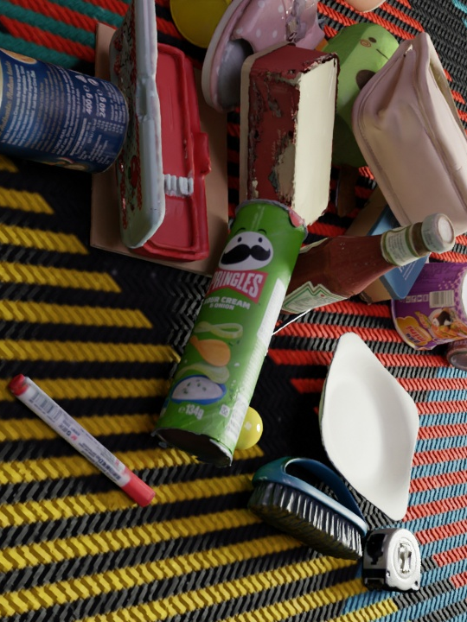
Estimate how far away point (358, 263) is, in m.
0.713
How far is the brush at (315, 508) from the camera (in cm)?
74.2
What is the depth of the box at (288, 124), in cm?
75.5
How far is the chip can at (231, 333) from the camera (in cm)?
69.4
